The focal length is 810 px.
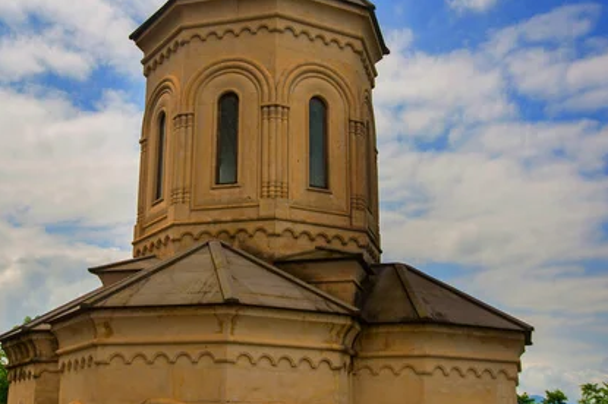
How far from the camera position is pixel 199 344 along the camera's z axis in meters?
11.8

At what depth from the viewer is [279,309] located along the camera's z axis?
39.8 ft

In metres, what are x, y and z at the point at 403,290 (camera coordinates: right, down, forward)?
(1.78, 1.58, 14.64)

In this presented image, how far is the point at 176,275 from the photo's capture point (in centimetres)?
1279

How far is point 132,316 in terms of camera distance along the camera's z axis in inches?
472

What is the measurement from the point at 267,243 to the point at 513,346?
15.6ft

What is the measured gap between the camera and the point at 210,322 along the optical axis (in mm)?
11865

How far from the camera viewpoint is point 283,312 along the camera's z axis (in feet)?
40.0

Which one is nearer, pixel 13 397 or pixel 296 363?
pixel 296 363

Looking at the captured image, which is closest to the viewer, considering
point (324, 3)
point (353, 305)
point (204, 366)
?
point (204, 366)

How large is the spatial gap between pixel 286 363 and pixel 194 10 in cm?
805

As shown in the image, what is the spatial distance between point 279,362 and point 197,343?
1.29m

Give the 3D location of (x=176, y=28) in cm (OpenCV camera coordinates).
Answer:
(-268, -365, 1686)

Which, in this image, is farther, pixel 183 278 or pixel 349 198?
pixel 349 198

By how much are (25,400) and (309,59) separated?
867 centimetres

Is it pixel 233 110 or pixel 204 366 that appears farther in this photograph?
pixel 233 110

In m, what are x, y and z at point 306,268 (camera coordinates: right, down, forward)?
(0.05, 1.20, 14.74)

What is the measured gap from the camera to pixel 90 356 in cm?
1231

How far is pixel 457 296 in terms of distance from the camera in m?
15.1

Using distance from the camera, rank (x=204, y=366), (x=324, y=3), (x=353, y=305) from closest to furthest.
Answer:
(x=204, y=366)
(x=353, y=305)
(x=324, y=3)

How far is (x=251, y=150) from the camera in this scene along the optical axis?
15.9 m

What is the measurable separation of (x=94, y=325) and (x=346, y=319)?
153 inches

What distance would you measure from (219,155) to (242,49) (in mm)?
2244
